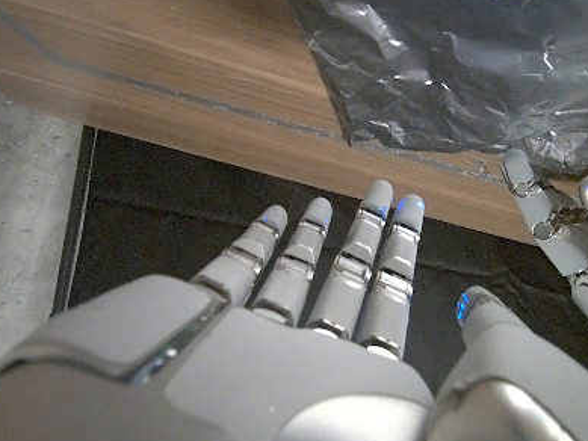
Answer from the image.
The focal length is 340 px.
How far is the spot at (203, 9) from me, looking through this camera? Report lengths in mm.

About 221 millimetres from the camera.

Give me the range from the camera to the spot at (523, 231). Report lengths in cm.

49.6 centimetres or so.

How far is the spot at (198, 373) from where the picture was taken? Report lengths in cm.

Somewhere near 6.1 centimetres.

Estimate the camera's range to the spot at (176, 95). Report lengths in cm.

Depth: 37.8 centimetres.

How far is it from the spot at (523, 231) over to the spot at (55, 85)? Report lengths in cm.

Roughly 67.5 centimetres.

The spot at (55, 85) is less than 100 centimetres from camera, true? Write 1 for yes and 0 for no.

1

